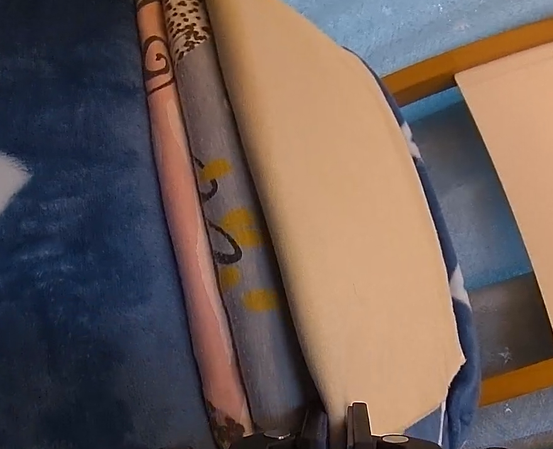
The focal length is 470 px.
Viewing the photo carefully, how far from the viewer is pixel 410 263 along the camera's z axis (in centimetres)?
21.0

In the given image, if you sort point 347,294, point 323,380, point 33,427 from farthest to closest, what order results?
point 347,294 → point 323,380 → point 33,427

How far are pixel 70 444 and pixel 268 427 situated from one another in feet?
0.206

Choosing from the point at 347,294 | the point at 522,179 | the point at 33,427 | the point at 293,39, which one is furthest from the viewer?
the point at 522,179

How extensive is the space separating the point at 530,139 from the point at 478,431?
11.34 inches

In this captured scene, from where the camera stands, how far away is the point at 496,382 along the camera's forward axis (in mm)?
354

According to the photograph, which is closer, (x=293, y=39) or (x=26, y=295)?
(x=26, y=295)

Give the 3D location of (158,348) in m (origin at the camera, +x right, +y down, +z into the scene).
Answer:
(-0.037, 0.037, 0.137)

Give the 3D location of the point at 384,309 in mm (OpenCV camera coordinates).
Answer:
(42, 33, 176)

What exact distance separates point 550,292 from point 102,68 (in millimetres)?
377

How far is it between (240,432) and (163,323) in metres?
0.042

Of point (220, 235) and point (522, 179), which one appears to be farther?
point (522, 179)

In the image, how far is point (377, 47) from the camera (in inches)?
18.67

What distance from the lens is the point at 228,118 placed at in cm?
16.5

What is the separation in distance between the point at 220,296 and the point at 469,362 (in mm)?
277

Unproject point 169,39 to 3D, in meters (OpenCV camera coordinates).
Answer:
(-0.046, -0.079, 0.184)

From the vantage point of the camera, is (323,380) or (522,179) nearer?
(323,380)

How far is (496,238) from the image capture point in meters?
0.424

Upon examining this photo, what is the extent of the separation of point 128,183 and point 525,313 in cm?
38.2

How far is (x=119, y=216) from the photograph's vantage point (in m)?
0.146

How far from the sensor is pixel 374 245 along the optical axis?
0.187 m

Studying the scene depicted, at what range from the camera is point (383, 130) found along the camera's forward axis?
246 mm

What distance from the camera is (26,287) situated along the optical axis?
0.117 m
